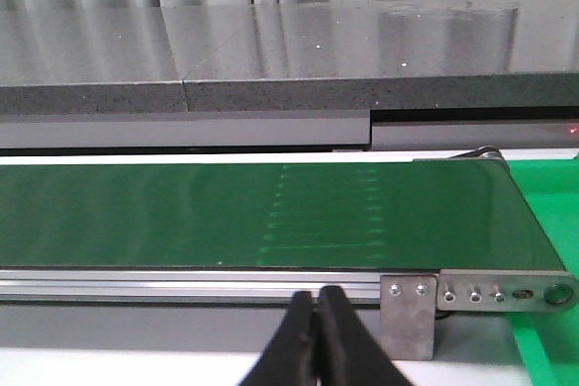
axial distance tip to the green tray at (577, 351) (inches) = 6.4
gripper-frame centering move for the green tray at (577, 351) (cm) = right by 16.5, then down by 13.6
